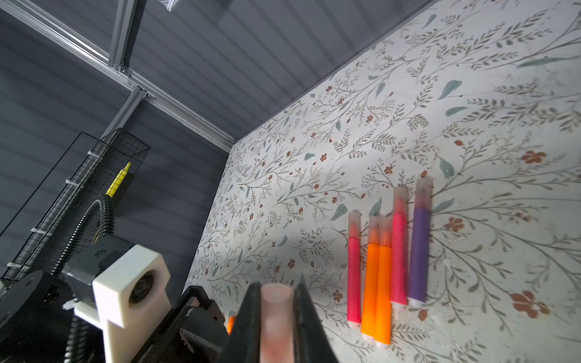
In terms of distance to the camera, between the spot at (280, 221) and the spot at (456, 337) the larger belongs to the spot at (280, 221).
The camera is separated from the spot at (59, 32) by 58.3 centimetres.
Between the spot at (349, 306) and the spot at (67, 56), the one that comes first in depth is the spot at (349, 306).
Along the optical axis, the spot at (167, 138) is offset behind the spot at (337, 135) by 31.9 centimetres.
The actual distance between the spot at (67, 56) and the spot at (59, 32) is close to 6.3 centimetres.
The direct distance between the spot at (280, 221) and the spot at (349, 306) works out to 21.5 centimetres.
